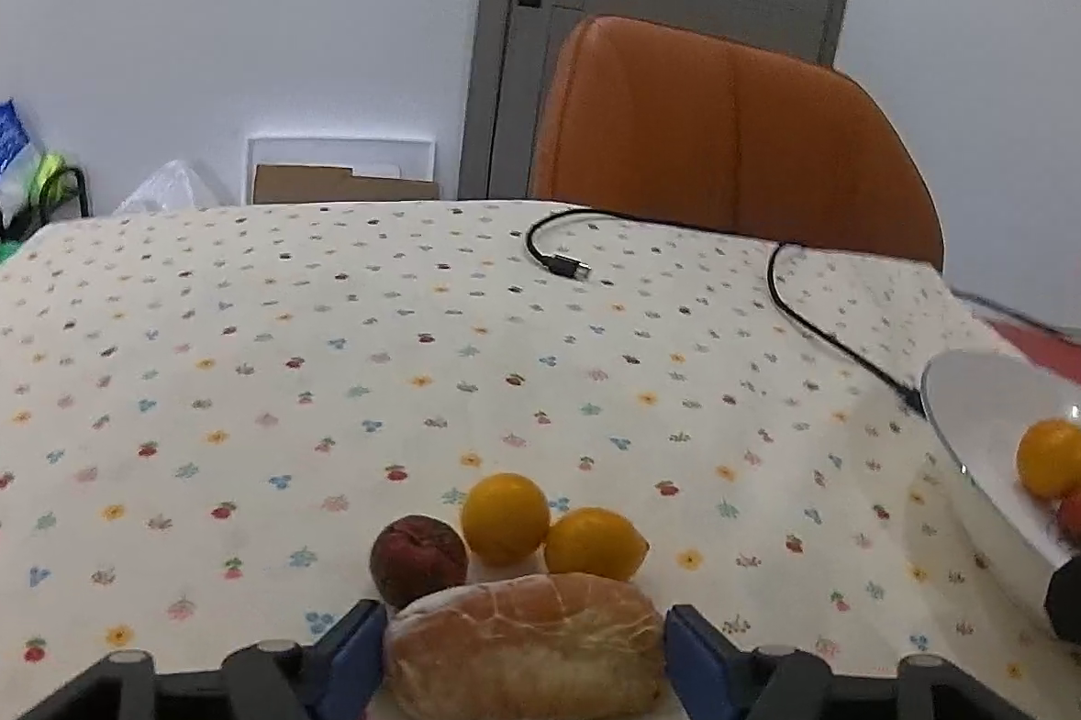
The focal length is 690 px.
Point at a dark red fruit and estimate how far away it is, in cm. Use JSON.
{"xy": [417, 558], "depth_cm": 16.5}
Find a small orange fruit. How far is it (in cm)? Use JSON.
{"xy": [1053, 454], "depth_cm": 22.8}
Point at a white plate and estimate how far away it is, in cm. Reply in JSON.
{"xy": [983, 401], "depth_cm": 26.7}
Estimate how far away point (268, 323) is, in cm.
28.3
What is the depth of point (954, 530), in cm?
22.7
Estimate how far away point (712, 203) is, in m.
0.592
